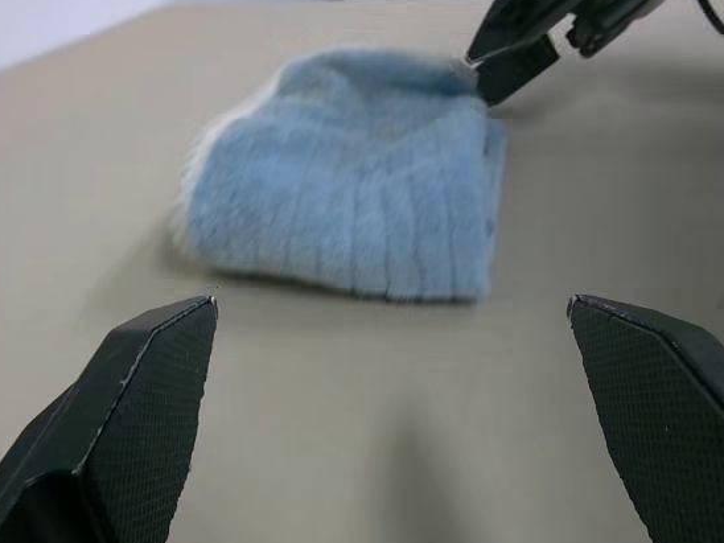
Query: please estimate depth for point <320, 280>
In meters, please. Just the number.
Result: 0.190
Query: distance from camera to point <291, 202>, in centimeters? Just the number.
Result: 19.3
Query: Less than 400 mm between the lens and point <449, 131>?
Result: Yes.
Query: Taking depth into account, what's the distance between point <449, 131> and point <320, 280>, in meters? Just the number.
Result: 0.087
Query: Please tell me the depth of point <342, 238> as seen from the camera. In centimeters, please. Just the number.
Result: 18.3
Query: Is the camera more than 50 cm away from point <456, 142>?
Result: No.
